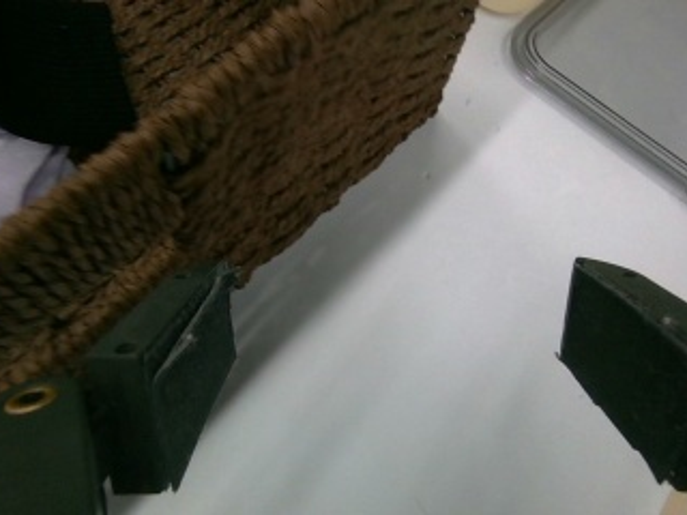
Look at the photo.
<question>How far from the camera would you say the spot at pixel 31,129 is?</question>
<answer>19 cm</answer>
<question>What's the 3D distance the spot at pixel 565,166 to the spot at pixel 59,91?</question>
<answer>23 cm</answer>
<question>Taking 9 cm as the threshold, is the spot at pixel 363,368 beyond it from the camera?</question>
<answer>yes</answer>
<question>In this image, which is closer: the spot at pixel 11,59 or the spot at pixel 415,146?</question>
<answer>the spot at pixel 11,59</answer>
<question>In this image, which is closer: the spot at pixel 565,166 or the spot at pixel 59,91?</question>
<answer>the spot at pixel 59,91</answer>
